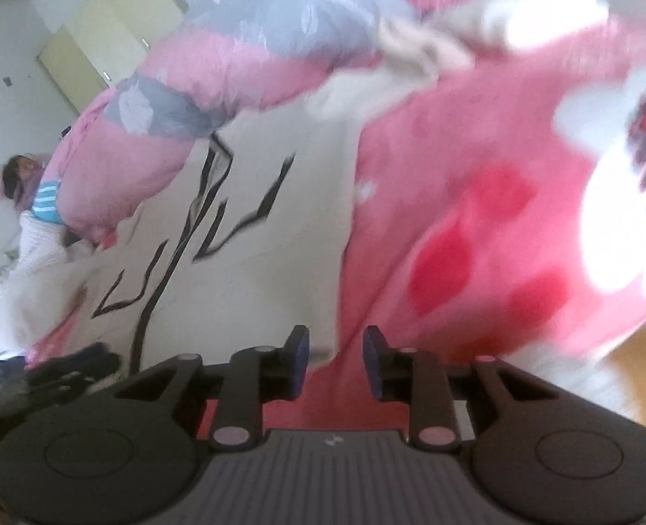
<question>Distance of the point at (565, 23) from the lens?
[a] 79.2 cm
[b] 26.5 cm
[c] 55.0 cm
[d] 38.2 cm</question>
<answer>[b] 26.5 cm</answer>
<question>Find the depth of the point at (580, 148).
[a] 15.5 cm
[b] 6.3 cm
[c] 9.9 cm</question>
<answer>[a] 15.5 cm</answer>
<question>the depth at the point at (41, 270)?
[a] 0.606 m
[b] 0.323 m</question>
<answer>[a] 0.606 m</answer>
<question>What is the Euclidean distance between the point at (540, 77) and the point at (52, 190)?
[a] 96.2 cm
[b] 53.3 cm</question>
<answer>[a] 96.2 cm</answer>
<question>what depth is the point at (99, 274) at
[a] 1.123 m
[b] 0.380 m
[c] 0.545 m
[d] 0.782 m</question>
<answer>[c] 0.545 m</answer>
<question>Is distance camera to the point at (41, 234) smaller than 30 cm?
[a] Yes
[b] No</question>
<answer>[b] No</answer>
